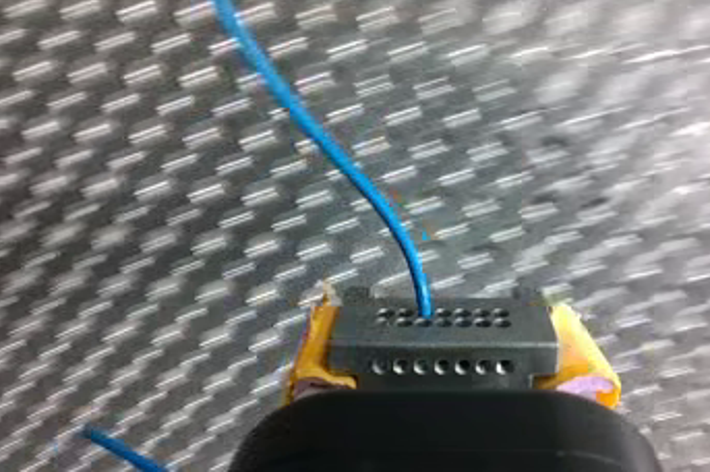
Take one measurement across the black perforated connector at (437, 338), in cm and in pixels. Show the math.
True size ~ 4.1 cm
Edges: (332, 338), (555, 338)
Size in the image = 555 - 332 = 223 px
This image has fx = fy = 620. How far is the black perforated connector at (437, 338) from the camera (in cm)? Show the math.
Depth = focal length * true size / size in the image = 620 * 4.1 / 223 = 11.4 cm
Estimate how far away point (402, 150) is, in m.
0.217
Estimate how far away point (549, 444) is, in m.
0.078
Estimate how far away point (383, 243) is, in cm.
23.0
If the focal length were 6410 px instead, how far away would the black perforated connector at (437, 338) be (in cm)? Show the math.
Depth = focal length * true size / size in the image = 6410 * 4.1 / 223 = 117.9 cm
